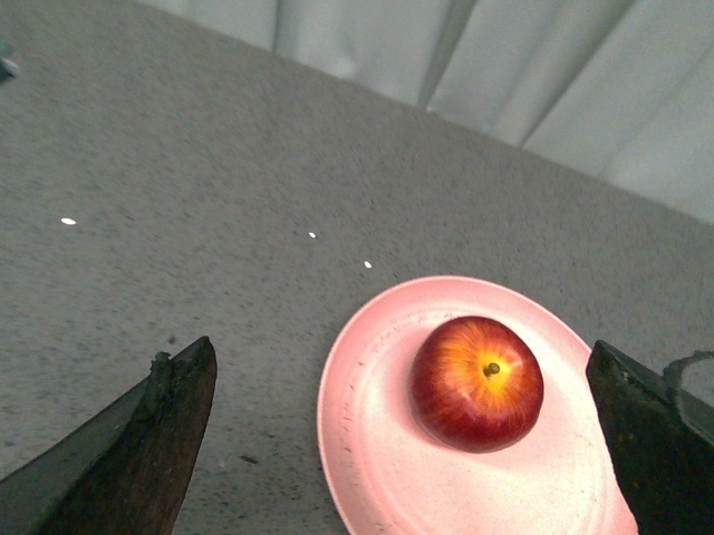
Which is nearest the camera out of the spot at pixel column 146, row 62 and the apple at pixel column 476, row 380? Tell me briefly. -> Should be the apple at pixel column 476, row 380.
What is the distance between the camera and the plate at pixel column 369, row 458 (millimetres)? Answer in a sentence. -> The plate at pixel column 369, row 458 sits about 272 millimetres away.
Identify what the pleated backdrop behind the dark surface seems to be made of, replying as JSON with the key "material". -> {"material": "fabric"}
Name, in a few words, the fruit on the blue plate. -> The plate is pink; it holds an apple.
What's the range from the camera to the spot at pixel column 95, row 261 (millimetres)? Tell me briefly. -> Depth: 318 millimetres.
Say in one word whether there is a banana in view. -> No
